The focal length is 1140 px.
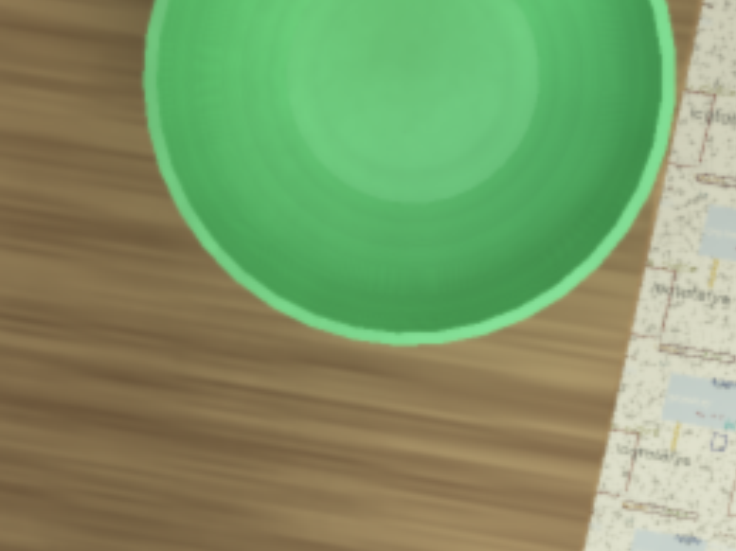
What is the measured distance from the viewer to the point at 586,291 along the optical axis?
1.018ft

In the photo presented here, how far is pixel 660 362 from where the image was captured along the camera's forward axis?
1.258 m

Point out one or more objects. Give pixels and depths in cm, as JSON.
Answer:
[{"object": "bowl", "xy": [410, 75], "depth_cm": 29.6}]

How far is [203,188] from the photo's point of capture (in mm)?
279

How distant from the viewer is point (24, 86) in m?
0.309
